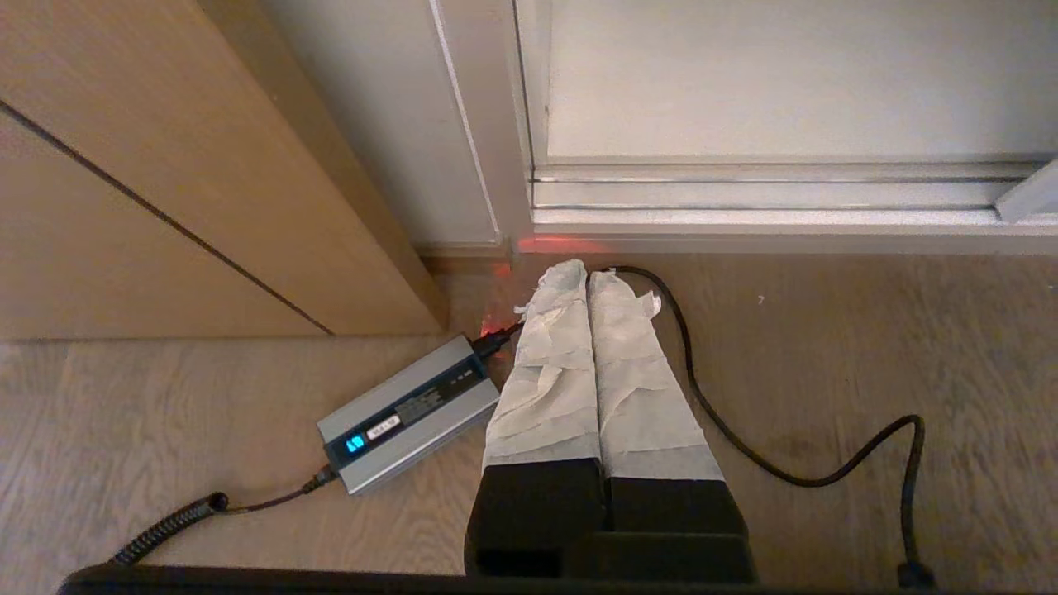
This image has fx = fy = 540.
(1) How long would the small grey power box be if I held it up to a ruler? Answer in millimeters. Answer in a sentence.
Solution: At full length, the small grey power box measures close to 221 mm.
(2) Determine the physical width of the small grey power box. Answer in millimeters. Answer in a sentence.
Solution: For the small grey power box, the width is 107 mm.
